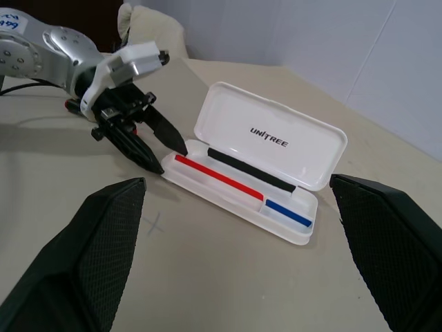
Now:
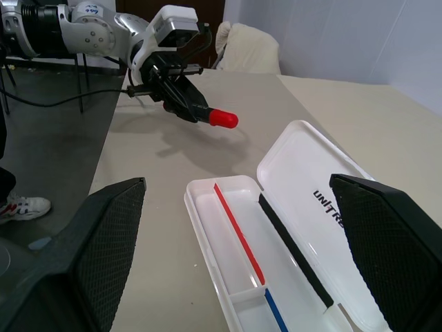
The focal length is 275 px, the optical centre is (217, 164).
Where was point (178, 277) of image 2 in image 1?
hidden
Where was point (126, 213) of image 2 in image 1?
on the gripper
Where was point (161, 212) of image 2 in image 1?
[66, 201]
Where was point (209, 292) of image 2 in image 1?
hidden
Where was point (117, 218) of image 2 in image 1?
on the gripper
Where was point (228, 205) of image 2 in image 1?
hidden
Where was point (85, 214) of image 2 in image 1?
on the gripper
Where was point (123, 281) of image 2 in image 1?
on the gripper
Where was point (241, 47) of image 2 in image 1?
[145, 31]
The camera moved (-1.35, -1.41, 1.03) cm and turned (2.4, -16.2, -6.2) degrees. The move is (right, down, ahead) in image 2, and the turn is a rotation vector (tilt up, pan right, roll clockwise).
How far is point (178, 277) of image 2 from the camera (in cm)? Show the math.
Same point in image 1: hidden, so can't triangulate
Depth by eye ≈ 23.7 cm
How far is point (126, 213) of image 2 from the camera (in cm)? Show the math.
Same point in image 1: it moves with the camera, so can't triangulate
Depth by eye ≈ 8.1 cm
